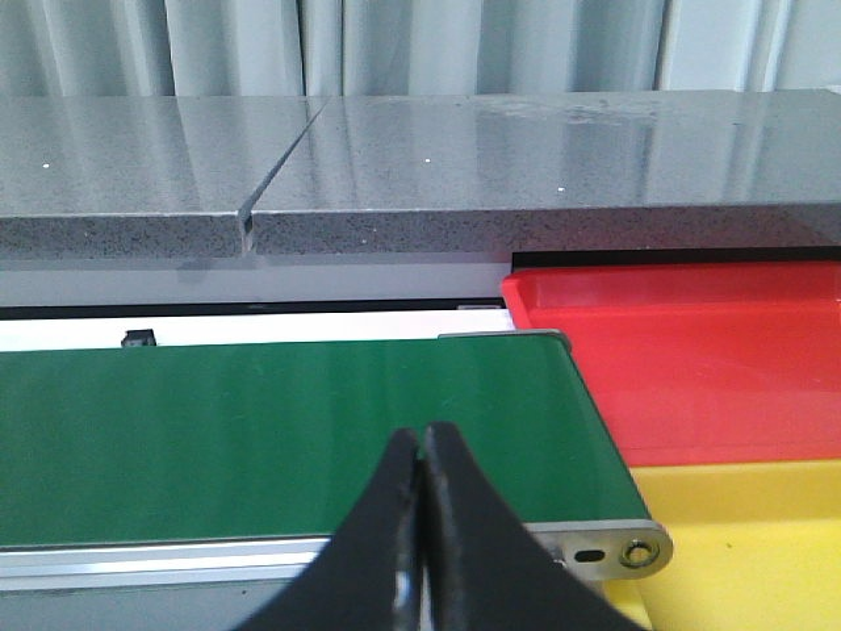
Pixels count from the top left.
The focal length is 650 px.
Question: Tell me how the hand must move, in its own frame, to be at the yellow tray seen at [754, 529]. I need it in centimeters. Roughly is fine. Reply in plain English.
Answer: Travel 17 centimeters to the right, 16 centimeters down and 18 centimeters forward.

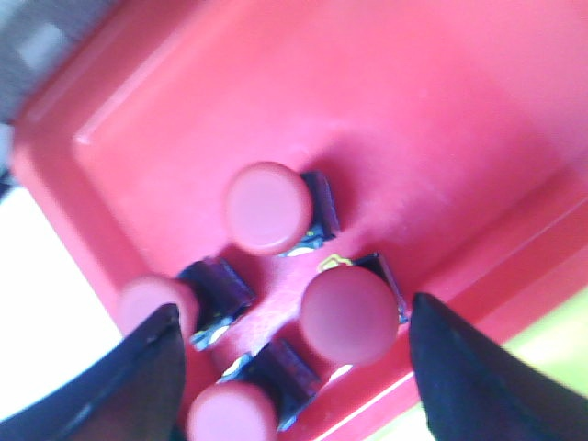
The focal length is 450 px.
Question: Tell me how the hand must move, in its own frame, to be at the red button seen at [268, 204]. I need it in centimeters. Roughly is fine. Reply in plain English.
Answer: Travel 1 centimeter to the left, 1 centimeter up and 7 centimeters forward.

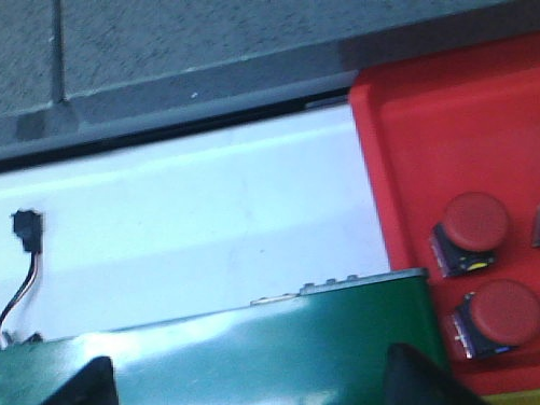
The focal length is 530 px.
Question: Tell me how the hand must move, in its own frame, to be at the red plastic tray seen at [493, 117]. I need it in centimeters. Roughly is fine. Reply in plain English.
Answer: Travel 19 centimeters to the right, 2 centimeters up and 33 centimeters forward.

